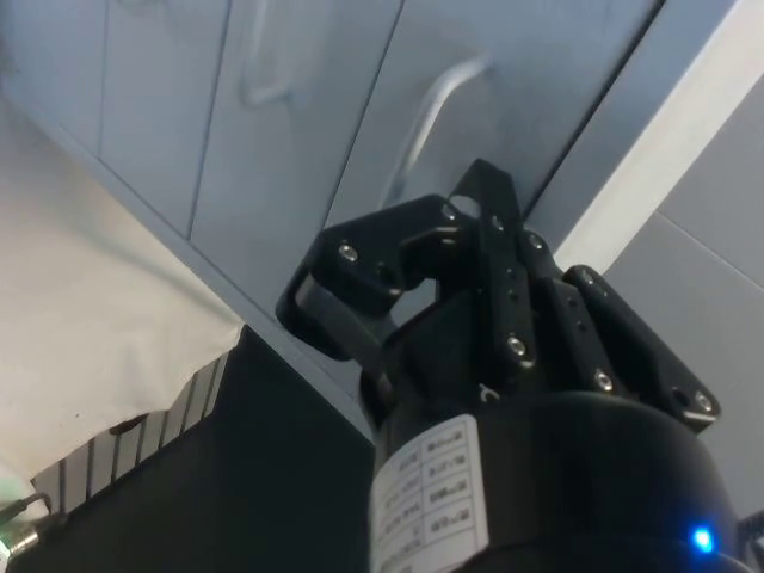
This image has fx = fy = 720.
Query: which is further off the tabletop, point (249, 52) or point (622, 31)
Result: point (622, 31)
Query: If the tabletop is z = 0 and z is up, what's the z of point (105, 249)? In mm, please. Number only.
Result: 0
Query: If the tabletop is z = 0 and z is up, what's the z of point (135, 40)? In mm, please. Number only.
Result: 114
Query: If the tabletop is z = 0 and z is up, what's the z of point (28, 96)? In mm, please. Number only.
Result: 23
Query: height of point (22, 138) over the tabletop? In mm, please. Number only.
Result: 0
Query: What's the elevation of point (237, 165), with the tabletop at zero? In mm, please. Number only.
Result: 190
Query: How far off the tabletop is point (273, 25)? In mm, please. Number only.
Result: 194
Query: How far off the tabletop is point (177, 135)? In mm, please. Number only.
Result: 149
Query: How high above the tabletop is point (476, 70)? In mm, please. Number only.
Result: 281
